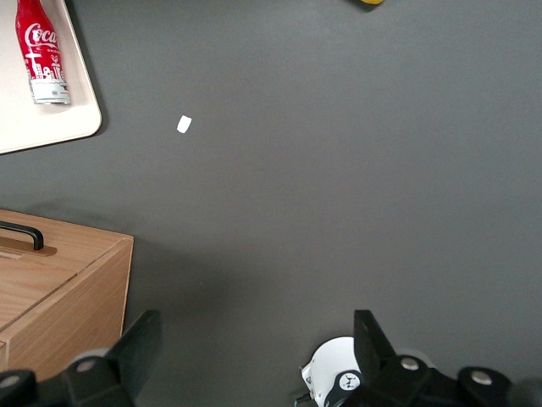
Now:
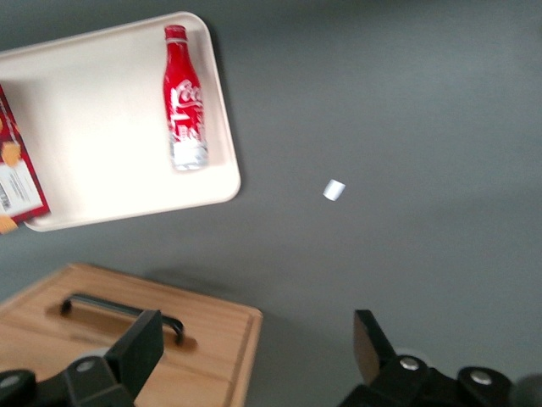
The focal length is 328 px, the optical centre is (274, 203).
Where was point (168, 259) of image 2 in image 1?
[46, 192]
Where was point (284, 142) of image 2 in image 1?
[136, 81]
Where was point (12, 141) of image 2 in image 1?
out of view
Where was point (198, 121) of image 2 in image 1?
[53, 61]
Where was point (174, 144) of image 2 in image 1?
[31, 80]
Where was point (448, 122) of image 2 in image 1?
[271, 61]
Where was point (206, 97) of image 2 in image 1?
[63, 43]
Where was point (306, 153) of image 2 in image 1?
[156, 90]
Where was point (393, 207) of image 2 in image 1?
[235, 136]
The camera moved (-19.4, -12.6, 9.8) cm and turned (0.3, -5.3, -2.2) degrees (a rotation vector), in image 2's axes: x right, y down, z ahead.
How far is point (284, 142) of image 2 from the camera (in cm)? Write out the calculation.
In image 1: (136, 81)
Lens distortion: small
Without the rotation = (136, 81) rotated by (-0.3, 5.3, 2.2) degrees = (175, 82)
Shift in x = 175 - 284 = -109 px
Pixels from centre = 175 - 274 = -99 px
Depth = (focal length * move right - pixels from centre * move ahead) / shift = (328 * (-19.4) - (-99) * 9.8) / (-109) = (-6363.2 - (-970.2)) / (-109) = -5393 / (-109) = 49.5 cm
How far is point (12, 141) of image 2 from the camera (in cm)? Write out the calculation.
In image 1: out of view, so can't triangulate
Estimated depth ~ 51.2 cm
